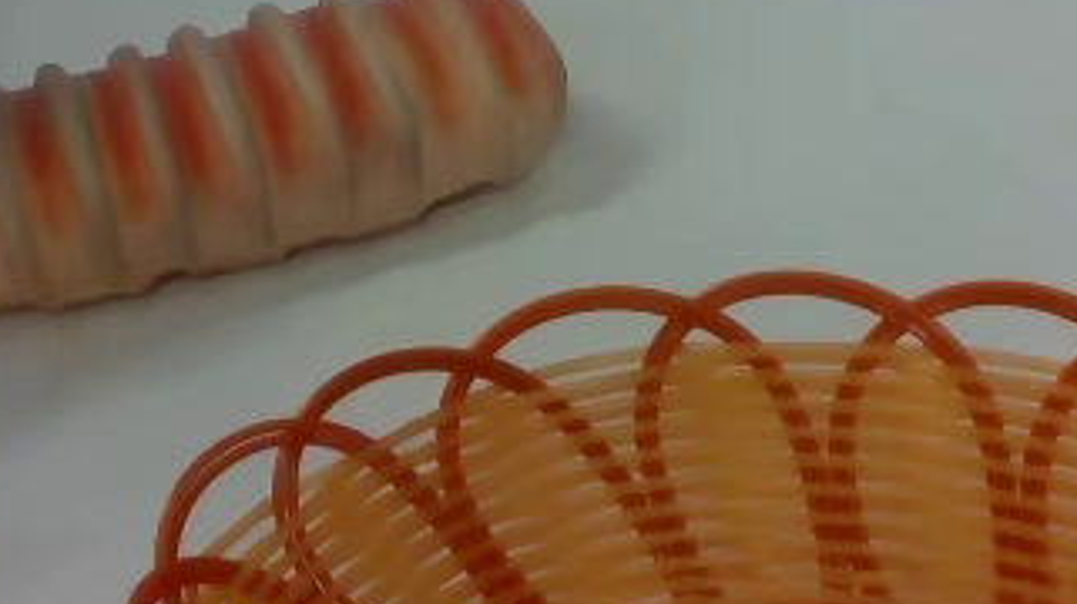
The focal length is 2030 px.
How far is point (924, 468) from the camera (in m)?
0.298
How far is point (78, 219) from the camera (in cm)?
40.1
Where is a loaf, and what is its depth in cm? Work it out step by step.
Position in the image: (317, 125)
Edges: (192, 29), (254, 263)
Size in pixels = sqrt((254 - 192)^2 + (263 - 29)^2) = 242 px
True size: about 5.4 cm
Distance from the camera = focal length * true size / size in pixels = 2030 * 5.4 / 242 = 45.3 cm
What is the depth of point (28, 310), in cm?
42.3
